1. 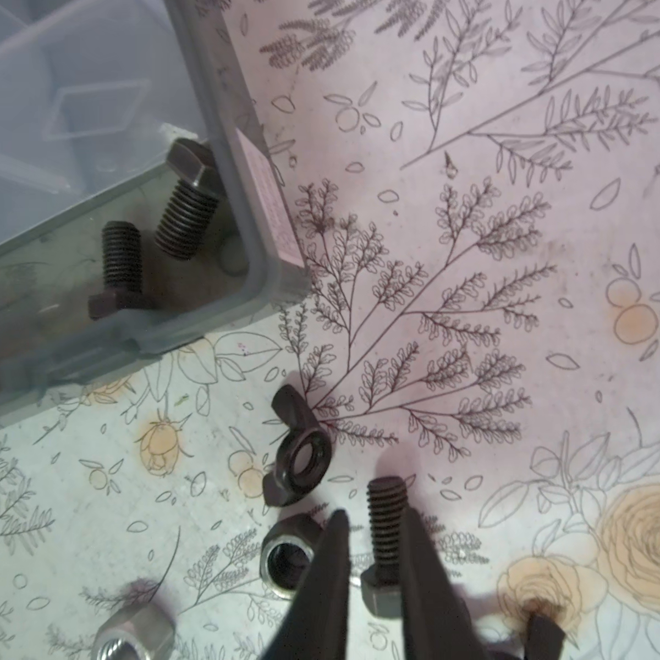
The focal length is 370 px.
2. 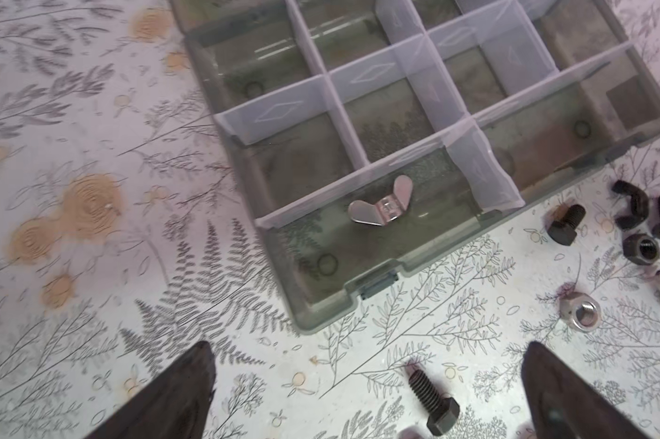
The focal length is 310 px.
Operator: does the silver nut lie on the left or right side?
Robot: right
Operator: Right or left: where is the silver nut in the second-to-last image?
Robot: left
